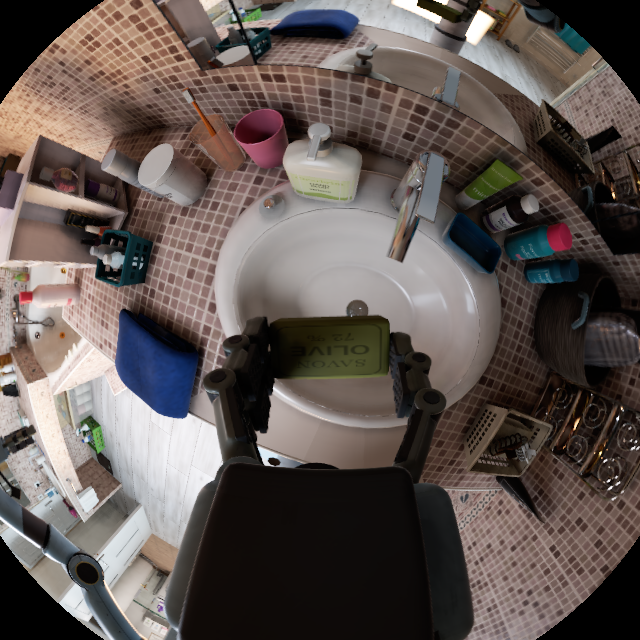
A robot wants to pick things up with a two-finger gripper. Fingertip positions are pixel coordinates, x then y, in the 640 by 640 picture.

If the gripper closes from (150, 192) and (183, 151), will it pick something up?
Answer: Yes

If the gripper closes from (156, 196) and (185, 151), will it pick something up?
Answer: Yes

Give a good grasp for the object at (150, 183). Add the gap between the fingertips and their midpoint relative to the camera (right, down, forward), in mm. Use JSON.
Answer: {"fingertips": [[150, 192], [181, 149]], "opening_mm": 90, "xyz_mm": [-261, -252, 275]}

